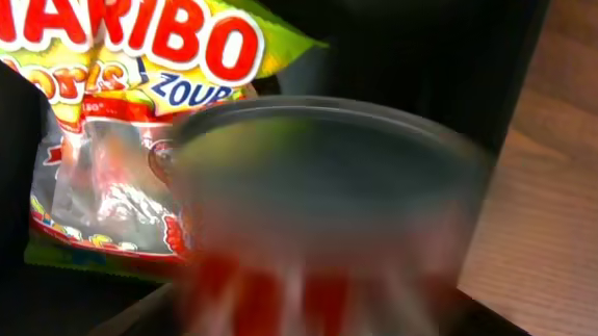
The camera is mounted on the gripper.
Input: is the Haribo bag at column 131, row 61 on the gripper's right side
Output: No.
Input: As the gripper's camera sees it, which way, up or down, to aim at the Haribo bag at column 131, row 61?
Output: up
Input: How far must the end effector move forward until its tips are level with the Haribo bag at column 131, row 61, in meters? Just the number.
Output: 0.058
